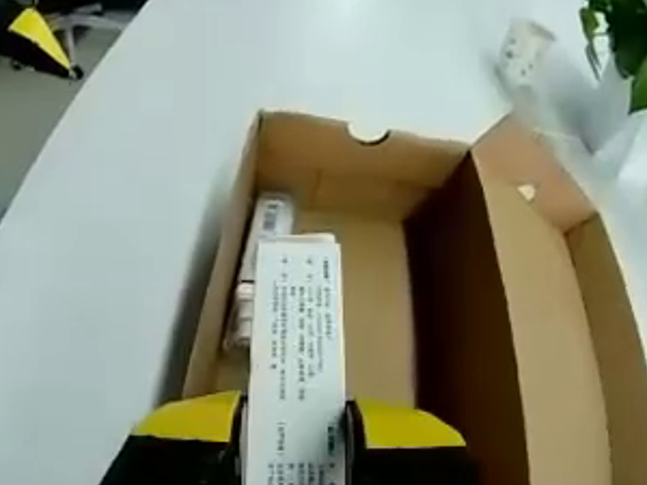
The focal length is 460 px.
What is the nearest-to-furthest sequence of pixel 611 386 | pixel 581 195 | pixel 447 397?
pixel 447 397 < pixel 611 386 < pixel 581 195

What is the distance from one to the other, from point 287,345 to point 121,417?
176 millimetres

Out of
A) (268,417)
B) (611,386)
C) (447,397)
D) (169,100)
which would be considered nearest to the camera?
(268,417)

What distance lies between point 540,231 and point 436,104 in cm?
22.9

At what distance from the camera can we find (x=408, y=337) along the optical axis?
31.1cm

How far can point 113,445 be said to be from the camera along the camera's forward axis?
0.229 m

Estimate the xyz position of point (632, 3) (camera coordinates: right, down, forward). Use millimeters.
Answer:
(345, -246, 361)

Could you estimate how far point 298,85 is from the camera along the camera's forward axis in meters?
0.473

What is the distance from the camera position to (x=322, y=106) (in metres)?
0.455

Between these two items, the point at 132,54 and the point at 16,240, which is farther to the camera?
the point at 132,54

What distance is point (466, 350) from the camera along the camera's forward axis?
0.260 meters

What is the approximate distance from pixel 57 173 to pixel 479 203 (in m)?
0.334

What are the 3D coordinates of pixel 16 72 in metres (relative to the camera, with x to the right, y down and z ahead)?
(-1.343, -0.708, 1.553)

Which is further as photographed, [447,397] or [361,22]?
[361,22]

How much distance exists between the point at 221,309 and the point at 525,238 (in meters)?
0.206

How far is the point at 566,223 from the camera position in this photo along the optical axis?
37.1 centimetres

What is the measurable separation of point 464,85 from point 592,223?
0.268 meters

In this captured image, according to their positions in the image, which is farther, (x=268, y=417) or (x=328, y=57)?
(x=328, y=57)

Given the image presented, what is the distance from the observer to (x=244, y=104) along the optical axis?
43.7 centimetres

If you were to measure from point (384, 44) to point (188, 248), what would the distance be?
415mm

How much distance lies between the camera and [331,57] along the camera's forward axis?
1.713 feet

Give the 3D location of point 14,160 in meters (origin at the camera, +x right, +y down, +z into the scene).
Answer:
(-1.070, -0.255, 1.295)

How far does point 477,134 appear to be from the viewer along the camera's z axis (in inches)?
18.85
